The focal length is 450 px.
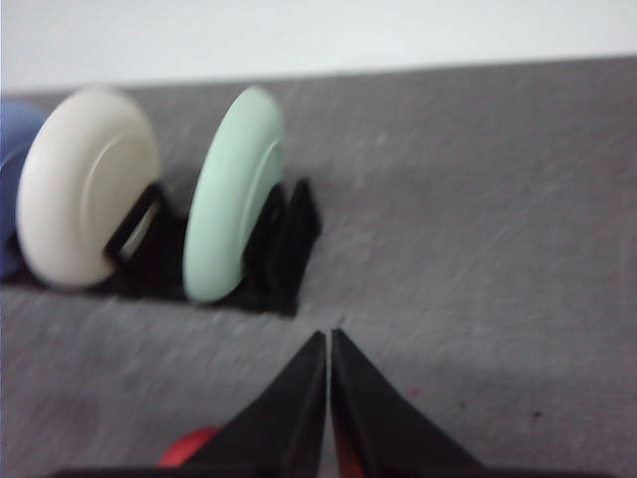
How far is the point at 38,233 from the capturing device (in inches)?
14.42

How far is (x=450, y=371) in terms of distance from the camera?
371 millimetres

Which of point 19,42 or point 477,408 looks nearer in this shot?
point 477,408

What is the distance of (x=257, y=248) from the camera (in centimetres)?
40.5

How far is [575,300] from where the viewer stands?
1.293 ft

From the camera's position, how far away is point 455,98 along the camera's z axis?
0.634 metres

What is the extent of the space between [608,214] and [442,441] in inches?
18.14

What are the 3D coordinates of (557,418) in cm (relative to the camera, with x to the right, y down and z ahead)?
(17.0, 13.4, 33.4)

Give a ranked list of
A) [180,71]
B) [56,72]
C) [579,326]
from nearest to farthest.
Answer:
[579,326] → [180,71] → [56,72]

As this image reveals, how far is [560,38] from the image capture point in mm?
632

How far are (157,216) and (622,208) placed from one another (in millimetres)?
491

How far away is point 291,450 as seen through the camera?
70mm

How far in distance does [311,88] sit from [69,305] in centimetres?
46.7

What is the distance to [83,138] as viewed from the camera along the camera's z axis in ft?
1.237

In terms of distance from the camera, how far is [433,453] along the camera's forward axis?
0.228 ft

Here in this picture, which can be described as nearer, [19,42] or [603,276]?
[603,276]

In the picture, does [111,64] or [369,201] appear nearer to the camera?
[369,201]

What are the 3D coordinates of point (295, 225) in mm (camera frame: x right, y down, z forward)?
(-31, -12, 429)

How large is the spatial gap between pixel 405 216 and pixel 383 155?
114 mm

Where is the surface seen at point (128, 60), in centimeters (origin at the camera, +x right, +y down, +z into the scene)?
(-35.9, -32.1, 81.9)

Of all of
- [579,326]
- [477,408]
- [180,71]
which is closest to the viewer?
[477,408]

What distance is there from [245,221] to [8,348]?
318mm

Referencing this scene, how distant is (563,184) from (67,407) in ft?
1.770
